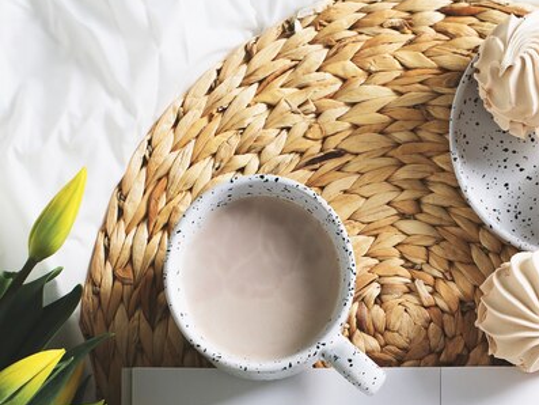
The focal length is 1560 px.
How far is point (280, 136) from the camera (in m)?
0.850
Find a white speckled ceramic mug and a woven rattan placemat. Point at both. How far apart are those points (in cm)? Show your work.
White speckled ceramic mug: pixel (334, 324), depth: about 78.7 cm
Woven rattan placemat: pixel (390, 199), depth: about 85.7 cm
Gap in the image plane: about 7.6 cm
Depth gap = 85.7 - 78.7 = 7.0 cm
Total distance = sqrt(gap in the image plane^2 + depth gap^2) = sqrt(7.6^2 + 7.0^2) = 10.3 cm
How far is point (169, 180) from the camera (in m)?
0.850
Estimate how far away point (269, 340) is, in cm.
80.4
